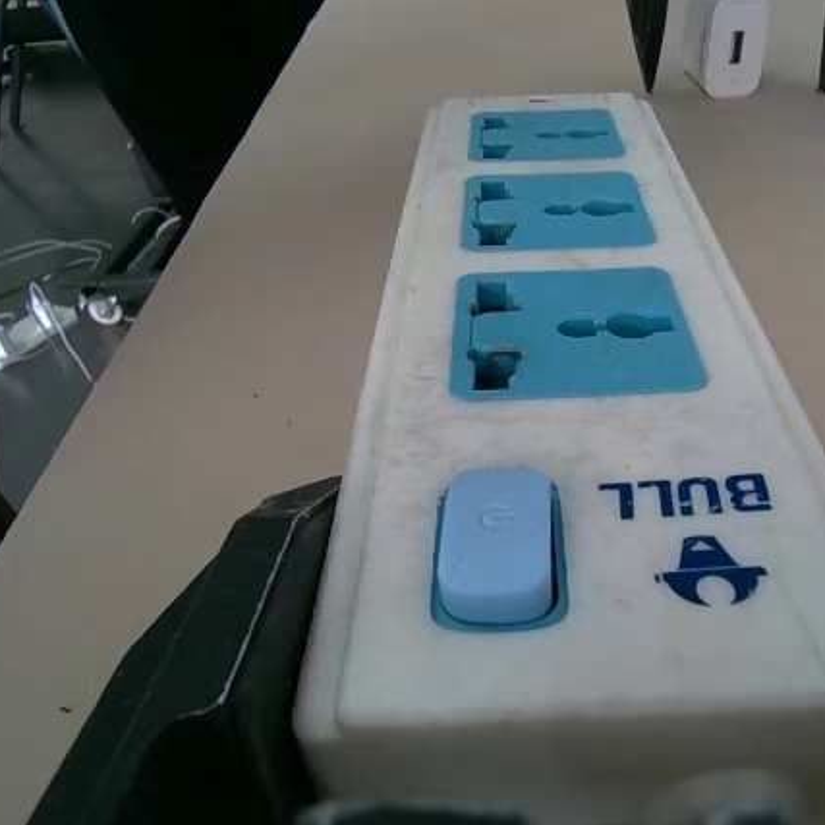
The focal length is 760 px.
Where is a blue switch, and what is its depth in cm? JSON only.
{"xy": [493, 555], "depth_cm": 6.7}
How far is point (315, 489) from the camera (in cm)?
8.7
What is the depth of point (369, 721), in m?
0.06
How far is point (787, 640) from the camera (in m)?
0.06
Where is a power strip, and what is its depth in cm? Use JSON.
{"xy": [609, 597], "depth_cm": 6.8}
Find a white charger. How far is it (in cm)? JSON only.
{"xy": [725, 14], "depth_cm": 27.0}
